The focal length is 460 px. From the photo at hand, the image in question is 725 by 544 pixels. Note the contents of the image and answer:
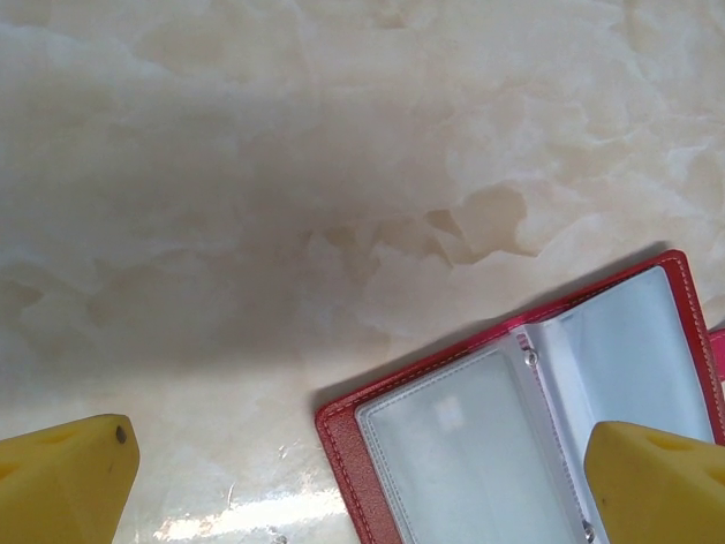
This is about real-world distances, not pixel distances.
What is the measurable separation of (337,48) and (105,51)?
0.232 ft

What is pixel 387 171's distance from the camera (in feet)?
0.508

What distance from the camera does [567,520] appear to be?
167 mm

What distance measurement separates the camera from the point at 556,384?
6.37 inches

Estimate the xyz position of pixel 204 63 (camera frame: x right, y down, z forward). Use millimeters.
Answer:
(-49, -65, 140)

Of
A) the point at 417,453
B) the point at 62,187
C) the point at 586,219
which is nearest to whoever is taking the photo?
the point at 62,187

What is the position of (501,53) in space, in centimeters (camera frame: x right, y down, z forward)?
(5.1, -8.0, 16.6)

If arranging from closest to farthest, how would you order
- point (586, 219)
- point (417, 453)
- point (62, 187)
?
point (62, 187), point (417, 453), point (586, 219)

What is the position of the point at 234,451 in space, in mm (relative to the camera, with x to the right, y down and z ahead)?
(-40, 57, 142)

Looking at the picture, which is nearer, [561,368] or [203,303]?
[203,303]

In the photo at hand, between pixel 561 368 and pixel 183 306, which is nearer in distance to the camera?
pixel 183 306

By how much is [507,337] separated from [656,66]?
0.128 metres

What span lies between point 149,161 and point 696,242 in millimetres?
212

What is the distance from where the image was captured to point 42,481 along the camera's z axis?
67 mm

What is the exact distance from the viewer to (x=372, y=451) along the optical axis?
0.493 feet

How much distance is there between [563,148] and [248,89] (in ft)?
0.383

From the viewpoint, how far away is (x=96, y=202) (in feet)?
0.434

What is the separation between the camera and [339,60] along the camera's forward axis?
15.1 centimetres

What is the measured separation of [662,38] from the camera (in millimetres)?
184

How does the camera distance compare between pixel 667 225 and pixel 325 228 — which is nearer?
pixel 325 228

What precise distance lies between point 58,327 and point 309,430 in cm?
8.2

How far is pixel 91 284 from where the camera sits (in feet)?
0.432

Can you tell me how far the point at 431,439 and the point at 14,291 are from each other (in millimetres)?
136
